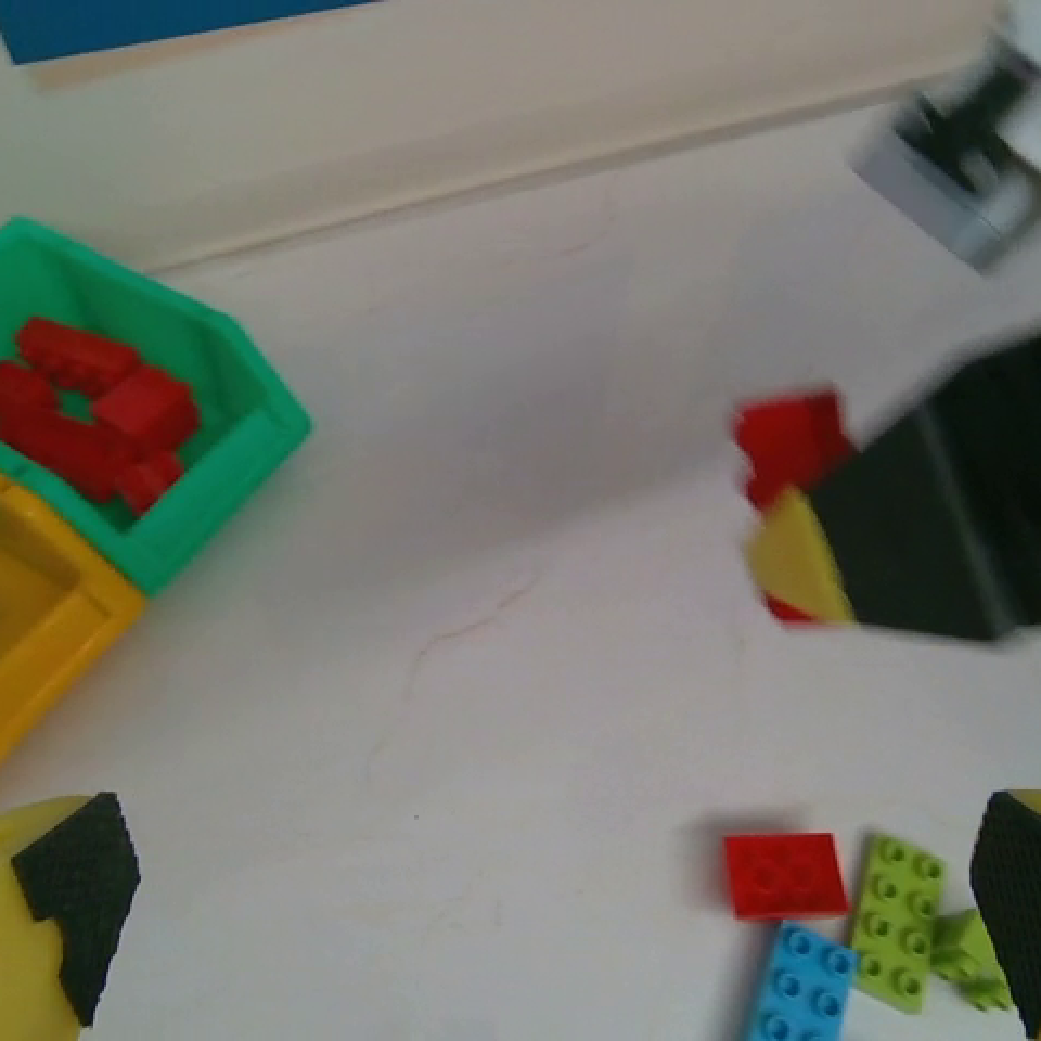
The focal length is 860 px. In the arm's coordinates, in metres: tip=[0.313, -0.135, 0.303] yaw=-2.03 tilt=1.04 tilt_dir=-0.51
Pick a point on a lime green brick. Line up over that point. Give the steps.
Lime green brick: at (894, 920)
Going straight down, the gripper lands at: (484, 1014)
Offset right in the picture ≈ 0.169 m
Offset up in the picture ≈ 0.033 m
Picture right, in the arm's axes = (cos(yaw), sin(yaw)) = (cos(-2.03), sin(-2.03)) = (-0.443, -0.896)
Picture up, in the arm's axes = (-sin(yaw), cos(yaw)) = (0.896, -0.443)
Move = offset right × picture right + offset up × picture up = 0.169 × (-0.443, -0.896) + 0.033 × (0.896, -0.443) = (-0.045, -0.166) m
Target = tip + move = (0.313, -0.135) + (-0.045, -0.166) = (0.268, -0.301) m
Length of the move = √((-0.045)² + (-0.166)²) = 0.172 m
Already lined up (within 0.02 m)? 0.172 ≥ 0.02, so no
